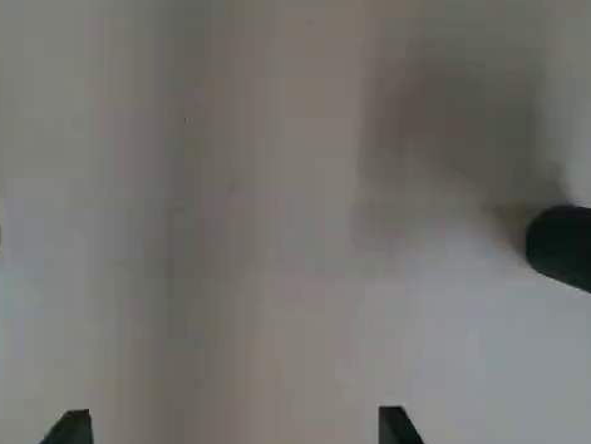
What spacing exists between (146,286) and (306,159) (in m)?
0.264

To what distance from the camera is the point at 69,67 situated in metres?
0.592

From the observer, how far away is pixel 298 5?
1.964ft

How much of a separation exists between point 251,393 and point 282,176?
0.954ft

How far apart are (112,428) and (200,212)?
32.0 centimetres

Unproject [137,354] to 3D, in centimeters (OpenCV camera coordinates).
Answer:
(-21.0, 17.6, 62.8)

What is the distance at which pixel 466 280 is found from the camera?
0.639 m

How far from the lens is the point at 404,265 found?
24.96 inches

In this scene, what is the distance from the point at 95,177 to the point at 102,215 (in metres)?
0.048

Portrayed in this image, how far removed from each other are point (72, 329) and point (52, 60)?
0.344 m

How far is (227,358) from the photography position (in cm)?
63.3

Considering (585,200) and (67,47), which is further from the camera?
(585,200)

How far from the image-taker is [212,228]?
2.029ft

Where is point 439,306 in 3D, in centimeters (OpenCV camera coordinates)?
(18.7, 11.1, 64.1)

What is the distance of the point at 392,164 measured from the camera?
62.2 cm

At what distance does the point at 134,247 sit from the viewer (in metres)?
0.616

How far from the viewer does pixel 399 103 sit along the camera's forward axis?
2.019ft

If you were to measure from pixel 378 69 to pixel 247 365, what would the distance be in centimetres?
41.3

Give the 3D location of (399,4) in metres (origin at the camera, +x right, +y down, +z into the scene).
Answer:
(0.125, -0.263, 0.604)
